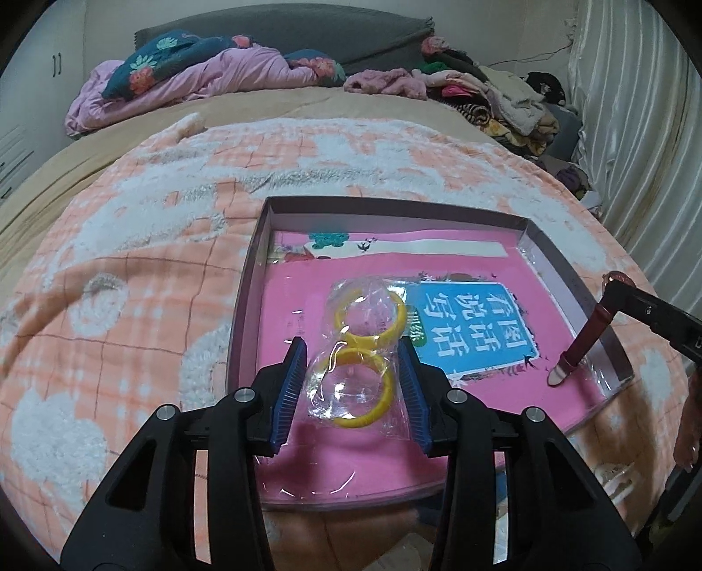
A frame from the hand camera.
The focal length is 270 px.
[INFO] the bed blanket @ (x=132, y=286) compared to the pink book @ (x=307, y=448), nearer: The pink book
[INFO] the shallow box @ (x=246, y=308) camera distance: 15.2 cm
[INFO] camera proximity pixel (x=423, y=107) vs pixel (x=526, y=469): Pixel (x=526, y=469)
